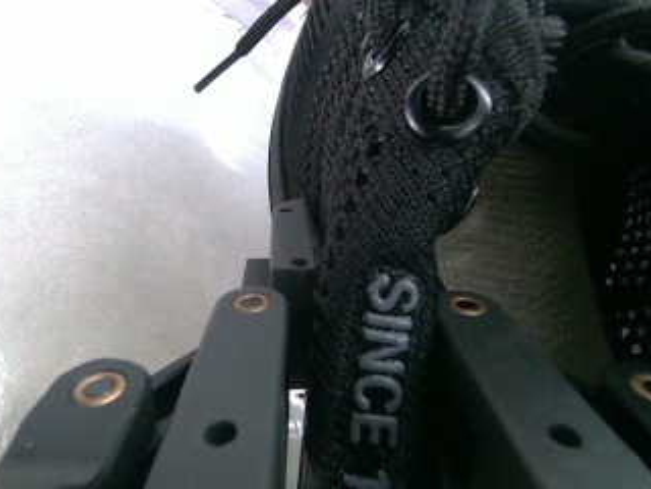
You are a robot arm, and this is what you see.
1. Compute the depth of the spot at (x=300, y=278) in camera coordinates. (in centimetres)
~8.1 centimetres
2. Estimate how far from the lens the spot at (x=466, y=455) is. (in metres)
~0.063 metres
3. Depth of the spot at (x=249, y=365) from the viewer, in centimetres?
~6.1 centimetres
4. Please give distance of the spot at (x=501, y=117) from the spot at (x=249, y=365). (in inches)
~2.0 inches
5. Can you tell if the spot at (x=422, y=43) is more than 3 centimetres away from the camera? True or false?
true
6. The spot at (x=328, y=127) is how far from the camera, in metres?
~0.094 metres
